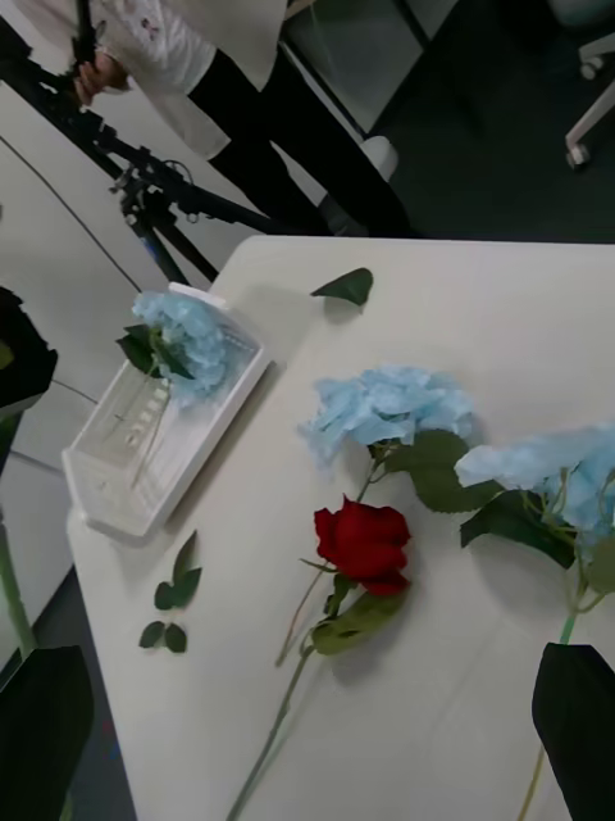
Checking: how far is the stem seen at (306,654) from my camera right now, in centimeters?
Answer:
The camera is 45.2 cm from the stem seen at (306,654).
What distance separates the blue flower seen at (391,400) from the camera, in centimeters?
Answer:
It's roughly 41.6 cm from the lens.
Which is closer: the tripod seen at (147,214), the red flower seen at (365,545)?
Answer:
The nearer one is the red flower.
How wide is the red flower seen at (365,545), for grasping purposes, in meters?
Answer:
roughly 0.069 m
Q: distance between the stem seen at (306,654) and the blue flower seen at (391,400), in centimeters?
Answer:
I'd say 24.1 cm.
